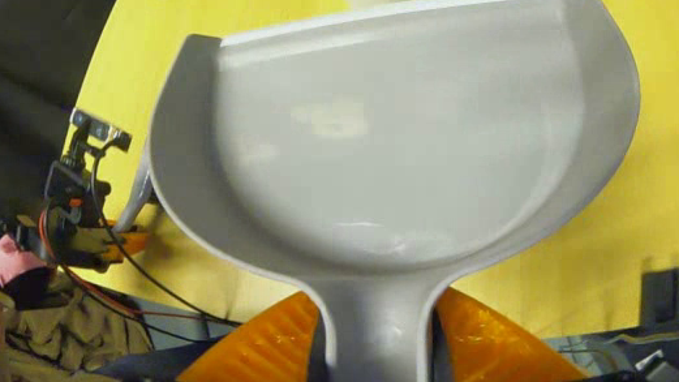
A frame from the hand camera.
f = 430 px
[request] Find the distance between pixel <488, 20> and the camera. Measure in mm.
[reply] It's 158 mm away.
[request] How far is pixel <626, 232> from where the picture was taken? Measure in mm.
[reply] 384 mm from the camera.
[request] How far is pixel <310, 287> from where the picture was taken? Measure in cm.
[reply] 12.3 cm or so.
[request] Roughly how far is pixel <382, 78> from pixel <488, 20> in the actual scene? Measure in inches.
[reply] Somewhere around 2.2 in.
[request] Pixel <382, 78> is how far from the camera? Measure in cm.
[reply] I'd say 17.1 cm.
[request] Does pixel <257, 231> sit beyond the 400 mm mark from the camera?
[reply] No
